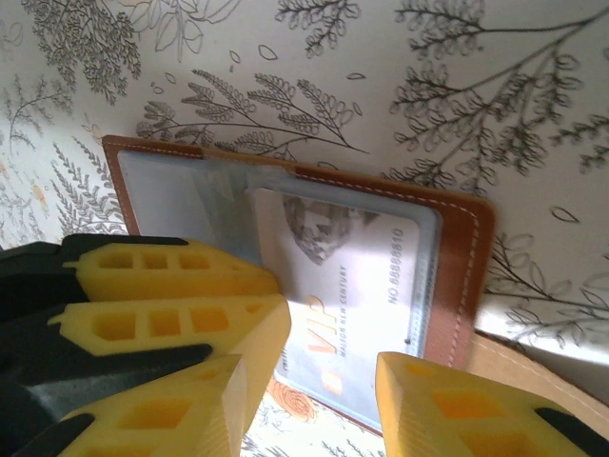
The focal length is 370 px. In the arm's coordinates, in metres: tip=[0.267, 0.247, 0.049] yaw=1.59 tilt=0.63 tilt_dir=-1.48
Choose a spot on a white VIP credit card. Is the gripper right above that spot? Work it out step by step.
White VIP credit card: at (354, 268)
Where the gripper would land: (368, 306)
Error right in the picture ≈ -0.005 m
Error up in the picture ≈ 0.012 m
Picture right, in the arm's axes = (cos(yaw), sin(yaw)) = (cos(1.59), sin(1.59)) = (-0.019, 1.000)
Picture up, in the arm's axes = (-sin(yaw), cos(yaw)) = (-1.000, -0.019)
Move = error right × picture right + error up × picture up = -0.005 × (-0.019, 1.000) + 0.012 × (-1.000, -0.019) = (-0.012, -0.005) m
Goal = tip + move = (0.267, 0.247) + (-0.012, -0.005) = (0.255, 0.242) m
Length of the move = √((-0.012)² + (-0.005)²) = 0.013 m
Lined up (within 0.02 m)? 0.013 < 0.02, so yes
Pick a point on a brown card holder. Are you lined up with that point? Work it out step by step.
Brown card holder: at (468, 216)
Where the gripper would land: (368, 306)
Error right in the picture ≈ 0.023 m
Error up in the picture ≈ 0.036 m
Picture right, in the arm's axes = (cos(yaw), sin(yaw)) = (cos(1.59), sin(1.59)) = (-0.019, 1.000)
Picture up, in the arm's axes = (-sin(yaw), cos(yaw)) = (-1.000, -0.019)
Move = error right × picture right + error up × picture up = 0.023 × (-0.019, 1.000) + 0.036 × (-1.000, -0.019) = (-0.036, 0.022) m
Goal = tip + move = (0.267, 0.247) + (-0.036, 0.022) = (0.231, 0.269) m
Length of the move = √((-0.036)² + 0.022²) = 0.042 m
Lined up (within 0.02 m)? 0.042 ≥ 0.02, so no
